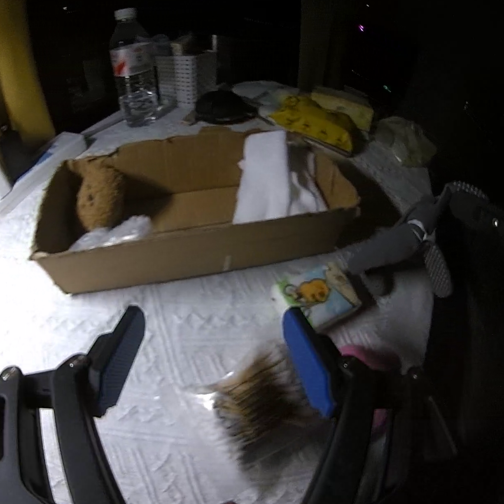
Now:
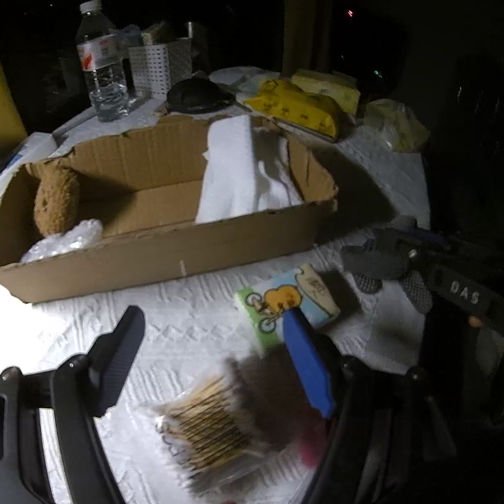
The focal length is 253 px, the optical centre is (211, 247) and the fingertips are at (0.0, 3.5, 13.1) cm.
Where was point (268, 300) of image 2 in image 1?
[303, 291]
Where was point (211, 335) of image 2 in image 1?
[251, 323]
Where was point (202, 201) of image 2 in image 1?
[238, 205]
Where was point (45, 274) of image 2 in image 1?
[93, 264]
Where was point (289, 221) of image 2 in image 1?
[317, 225]
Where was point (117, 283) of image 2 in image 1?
[161, 275]
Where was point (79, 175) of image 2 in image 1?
[123, 174]
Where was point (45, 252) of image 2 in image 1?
[96, 243]
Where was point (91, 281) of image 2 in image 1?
[136, 274]
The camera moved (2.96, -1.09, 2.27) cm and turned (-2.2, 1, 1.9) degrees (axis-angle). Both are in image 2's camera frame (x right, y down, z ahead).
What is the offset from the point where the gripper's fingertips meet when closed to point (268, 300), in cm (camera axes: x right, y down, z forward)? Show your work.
Match in image 1: (303, 291)
Lens distortion: too large to triangulate
Depth by eye ≈ 15.9 cm
Right of the camera = (x - centre x) · depth / focal length = (268 - 211) · 15.9 / 253 = 3.6 cm
Down from the camera = (y - centre y) · depth / focal length = (300 - 247) · 15.9 / 253 = 3.3 cm
From the fingertips = (right, down, depth) - fingertips = (3.6, 3.3, 15.9) - (0.0, 3.5, 13.1) = (3.6, -0.2, 2.8) cm
If I closed now, would that point be between the fingertips? no
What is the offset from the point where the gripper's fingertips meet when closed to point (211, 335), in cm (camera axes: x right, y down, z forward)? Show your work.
Match in image 1: (251, 323)
Lens distortion: small
With the camera's turn undone = (251, 323) rotated by (2.2, -1, -1.9) degrees = (248, 311)
Disparity in x = 248 - 211 = 37 px
Pixels from centre = 248 - 211 = 37 px
Depth = (focal length · move right - pixels from centre · move ahead) / disparity = (253 · 2.96 - 37 · 2.27) / 37 = (748.88 - 83.99) / 37 = 664.89 / 37 = 18.0 cm
Right of the camera ≈ 0.0 cm
Down from the camera ≈ 6.5 cm
From the fingertips = (right, down, depth) - fingertips = (0.0, 6.5, 18.0) - (0.0, 3.5, 13.1) = (0.0, 3.0, 4.9) cm
If I closed now, would that point be between the fingertips? no
